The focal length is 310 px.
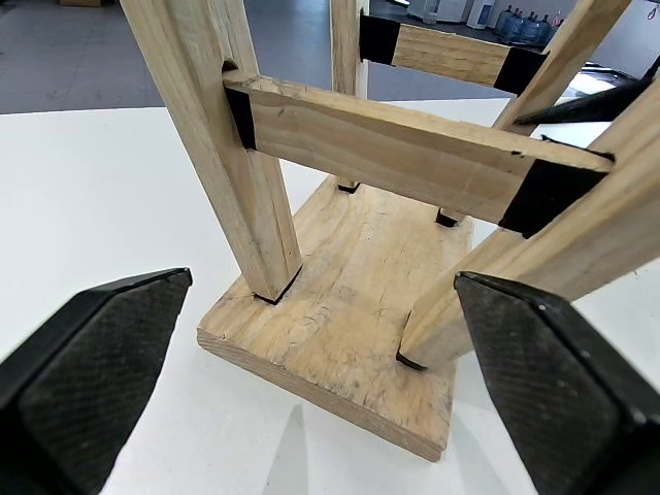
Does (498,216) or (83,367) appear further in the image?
(498,216)

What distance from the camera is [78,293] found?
0.067 meters

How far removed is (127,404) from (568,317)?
9.8 cm

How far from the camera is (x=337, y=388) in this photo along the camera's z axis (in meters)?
0.151

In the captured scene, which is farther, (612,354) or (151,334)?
(151,334)

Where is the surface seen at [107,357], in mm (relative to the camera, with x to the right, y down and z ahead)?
(-46, 20, 65)

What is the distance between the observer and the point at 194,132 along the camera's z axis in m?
0.109

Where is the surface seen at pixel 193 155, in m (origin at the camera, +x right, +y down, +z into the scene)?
(-0.050, -0.040, 0.115)

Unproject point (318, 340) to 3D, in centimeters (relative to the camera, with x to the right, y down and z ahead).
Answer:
(-0.6, 4.1, 16.5)

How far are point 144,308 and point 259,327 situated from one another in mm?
93

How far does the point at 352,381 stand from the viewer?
15.3cm

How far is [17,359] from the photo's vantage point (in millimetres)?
52

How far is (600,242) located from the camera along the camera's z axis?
0.085m

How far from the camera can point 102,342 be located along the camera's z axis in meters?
0.063

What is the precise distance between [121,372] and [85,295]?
0.019 meters

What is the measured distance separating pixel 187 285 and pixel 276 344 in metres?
0.073

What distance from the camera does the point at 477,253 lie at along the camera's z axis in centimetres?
10.0

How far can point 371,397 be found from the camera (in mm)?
149

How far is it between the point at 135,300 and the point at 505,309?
88mm
